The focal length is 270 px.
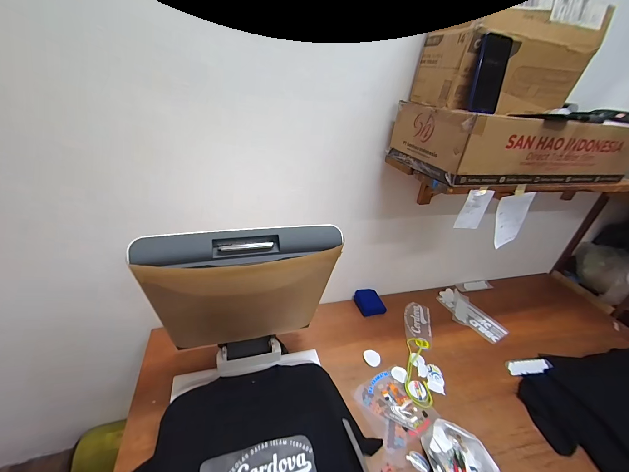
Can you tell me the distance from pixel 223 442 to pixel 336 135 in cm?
90.1

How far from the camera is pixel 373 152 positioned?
2.993 feet

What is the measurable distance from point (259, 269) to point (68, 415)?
164.8cm

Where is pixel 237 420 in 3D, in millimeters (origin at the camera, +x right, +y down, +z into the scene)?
(-187, 446, 662)

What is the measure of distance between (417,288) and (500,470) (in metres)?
0.691

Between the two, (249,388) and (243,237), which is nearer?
(243,237)

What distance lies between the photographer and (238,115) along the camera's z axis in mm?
1038

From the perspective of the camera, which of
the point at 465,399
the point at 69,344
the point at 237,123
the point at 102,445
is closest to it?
the point at 465,399

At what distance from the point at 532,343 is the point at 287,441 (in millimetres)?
1024

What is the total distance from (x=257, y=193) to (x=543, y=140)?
91.7cm

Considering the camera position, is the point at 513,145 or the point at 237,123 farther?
the point at 237,123

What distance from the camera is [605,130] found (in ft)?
2.184

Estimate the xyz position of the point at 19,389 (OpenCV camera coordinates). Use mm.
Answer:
(-1448, 751, 1342)

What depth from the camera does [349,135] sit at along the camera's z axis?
90.0 centimetres

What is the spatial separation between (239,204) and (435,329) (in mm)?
966

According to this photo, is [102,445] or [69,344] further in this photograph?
[69,344]

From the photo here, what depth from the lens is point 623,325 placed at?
1.226m

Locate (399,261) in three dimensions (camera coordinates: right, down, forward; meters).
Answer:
(0.391, 0.116, 1.264)

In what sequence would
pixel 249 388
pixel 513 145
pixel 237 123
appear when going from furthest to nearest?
1. pixel 237 123
2. pixel 249 388
3. pixel 513 145

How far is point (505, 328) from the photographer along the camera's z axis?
114.2 centimetres

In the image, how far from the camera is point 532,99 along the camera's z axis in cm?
69.1

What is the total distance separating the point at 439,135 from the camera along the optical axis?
2.123 feet

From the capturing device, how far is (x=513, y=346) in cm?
107.4
